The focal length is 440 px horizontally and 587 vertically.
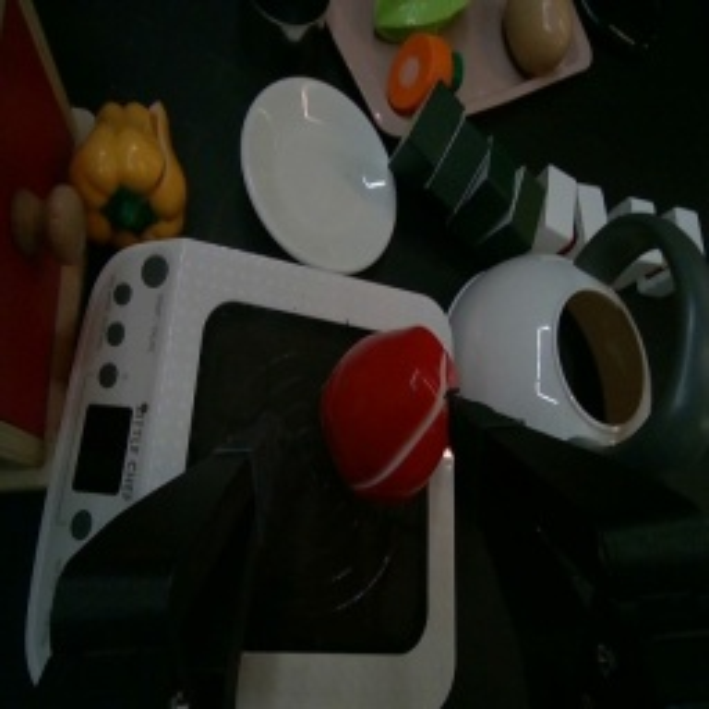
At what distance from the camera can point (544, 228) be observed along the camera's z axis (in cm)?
25.9

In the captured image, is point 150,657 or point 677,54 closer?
point 150,657

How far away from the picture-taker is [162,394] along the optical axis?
184 millimetres

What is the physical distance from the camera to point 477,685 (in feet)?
0.790

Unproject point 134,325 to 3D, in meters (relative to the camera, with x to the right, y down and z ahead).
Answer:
(-0.098, -0.011, 0.192)

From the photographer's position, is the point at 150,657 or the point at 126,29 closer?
the point at 150,657

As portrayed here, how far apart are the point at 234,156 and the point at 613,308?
22.4 centimetres

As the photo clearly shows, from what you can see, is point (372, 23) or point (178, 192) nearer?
point (178, 192)

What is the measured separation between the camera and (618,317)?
8.92 inches

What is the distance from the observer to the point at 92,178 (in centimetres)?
18.7

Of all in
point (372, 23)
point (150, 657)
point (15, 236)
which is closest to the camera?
point (150, 657)

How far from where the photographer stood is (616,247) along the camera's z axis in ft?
0.684

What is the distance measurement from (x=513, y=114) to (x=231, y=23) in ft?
0.703

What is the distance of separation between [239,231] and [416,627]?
0.606 feet

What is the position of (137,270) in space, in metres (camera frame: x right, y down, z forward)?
(-0.101, -0.030, 0.199)

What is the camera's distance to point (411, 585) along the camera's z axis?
195 millimetres

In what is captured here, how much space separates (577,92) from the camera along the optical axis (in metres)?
0.365

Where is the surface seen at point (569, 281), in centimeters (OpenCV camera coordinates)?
(10.6, -2.9, 21.5)

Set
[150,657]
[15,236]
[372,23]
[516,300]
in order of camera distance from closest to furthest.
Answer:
[150,657] → [15,236] → [516,300] → [372,23]

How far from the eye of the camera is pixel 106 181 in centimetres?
19.0

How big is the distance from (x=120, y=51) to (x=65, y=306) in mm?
137

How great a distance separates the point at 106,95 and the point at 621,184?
1.247 ft
